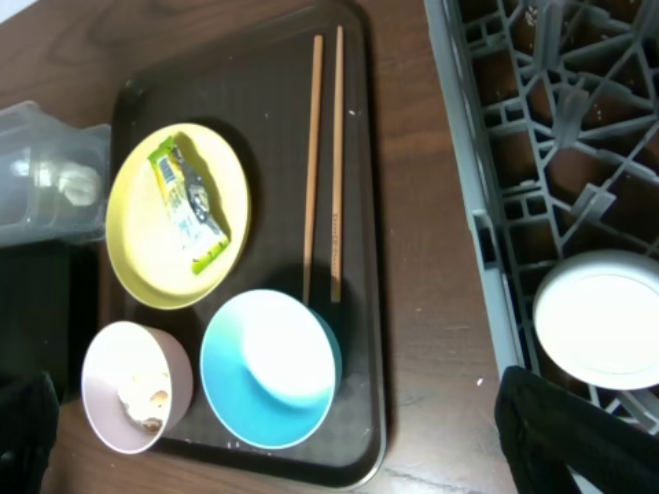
Sideways move to line up with the yellow plate at x=148, y=258, please. A rough figure will do. Spell it out.
Left one hundred twenty-eight millimetres.
